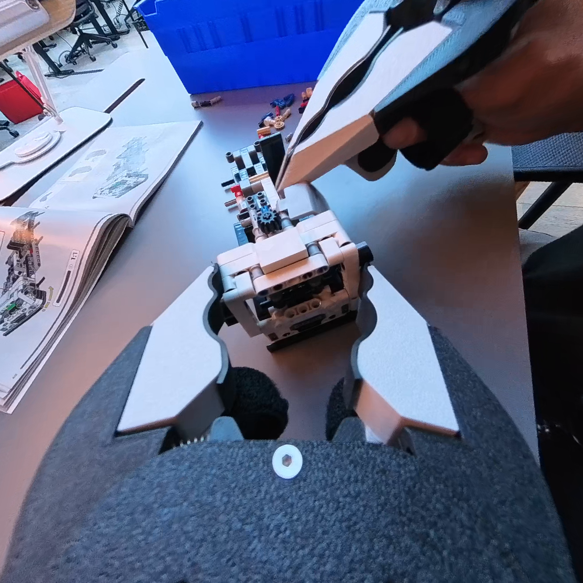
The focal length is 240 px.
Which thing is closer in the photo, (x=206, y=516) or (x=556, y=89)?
(x=206, y=516)

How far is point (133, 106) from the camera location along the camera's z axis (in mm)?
425

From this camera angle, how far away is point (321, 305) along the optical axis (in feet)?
0.46

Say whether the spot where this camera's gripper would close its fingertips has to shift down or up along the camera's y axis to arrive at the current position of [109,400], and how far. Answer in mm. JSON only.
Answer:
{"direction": "down", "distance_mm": 43}

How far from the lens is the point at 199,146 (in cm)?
31.9

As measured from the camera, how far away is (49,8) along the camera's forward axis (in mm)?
310

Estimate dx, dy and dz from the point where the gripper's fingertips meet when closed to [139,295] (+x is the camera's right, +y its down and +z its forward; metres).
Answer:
(-0.136, 0.018, 0.065)

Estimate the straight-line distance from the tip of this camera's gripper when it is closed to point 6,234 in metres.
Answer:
0.33

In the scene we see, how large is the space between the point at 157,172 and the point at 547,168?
1.422ft

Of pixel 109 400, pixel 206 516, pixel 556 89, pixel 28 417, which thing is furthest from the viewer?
pixel 28 417

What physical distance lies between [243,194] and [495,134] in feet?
0.58

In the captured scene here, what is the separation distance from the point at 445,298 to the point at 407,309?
0.09m

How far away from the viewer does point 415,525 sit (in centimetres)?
4.2

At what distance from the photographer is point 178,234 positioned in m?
0.25

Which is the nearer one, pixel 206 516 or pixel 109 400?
pixel 206 516

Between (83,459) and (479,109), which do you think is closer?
(83,459)

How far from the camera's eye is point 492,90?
0.13 m

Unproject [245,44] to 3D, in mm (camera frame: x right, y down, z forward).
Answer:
(-61, -323, 320)

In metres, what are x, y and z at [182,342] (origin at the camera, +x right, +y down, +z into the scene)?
(-0.037, 0.017, 0.083)

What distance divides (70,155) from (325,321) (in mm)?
485

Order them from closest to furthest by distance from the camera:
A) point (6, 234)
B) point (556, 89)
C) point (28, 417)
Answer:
point (556, 89) < point (28, 417) < point (6, 234)

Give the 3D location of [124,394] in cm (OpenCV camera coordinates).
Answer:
(-4.5, 2.8, 6.6)

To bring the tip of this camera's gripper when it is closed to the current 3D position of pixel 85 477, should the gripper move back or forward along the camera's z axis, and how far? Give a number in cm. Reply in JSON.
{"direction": "back", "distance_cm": 10.2}

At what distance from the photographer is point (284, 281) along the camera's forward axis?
0.12 metres

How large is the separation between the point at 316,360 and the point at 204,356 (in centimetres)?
9.8

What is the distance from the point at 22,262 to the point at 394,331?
35.1 centimetres

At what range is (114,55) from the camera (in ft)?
10.54
